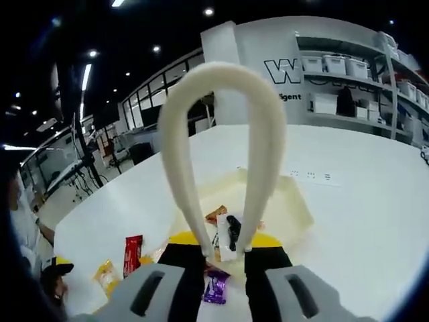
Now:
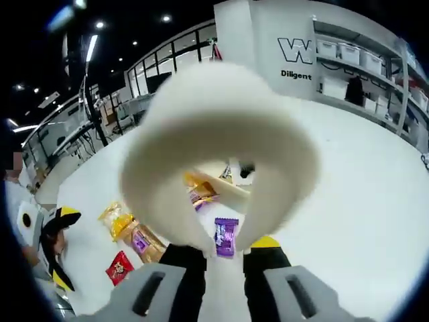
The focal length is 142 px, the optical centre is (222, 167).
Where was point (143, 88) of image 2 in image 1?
[138, 121]
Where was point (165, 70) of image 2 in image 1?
[159, 103]
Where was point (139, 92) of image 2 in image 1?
[134, 125]
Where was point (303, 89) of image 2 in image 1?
[294, 111]
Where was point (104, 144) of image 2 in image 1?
[99, 184]
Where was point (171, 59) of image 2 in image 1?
[164, 90]
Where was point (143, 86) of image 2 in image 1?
[138, 119]
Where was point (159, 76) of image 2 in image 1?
[153, 108]
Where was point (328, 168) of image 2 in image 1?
[328, 214]
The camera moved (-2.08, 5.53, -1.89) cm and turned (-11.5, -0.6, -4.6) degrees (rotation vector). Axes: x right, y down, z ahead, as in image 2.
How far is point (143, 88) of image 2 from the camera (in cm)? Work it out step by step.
In image 1: (138, 121)
Lens distortion: too large to triangulate
Depth by eye ≈ 424.0 cm
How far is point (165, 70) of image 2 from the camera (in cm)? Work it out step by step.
In image 1: (159, 103)
Lens distortion: too large to triangulate
Depth by eye ≈ 336.9 cm
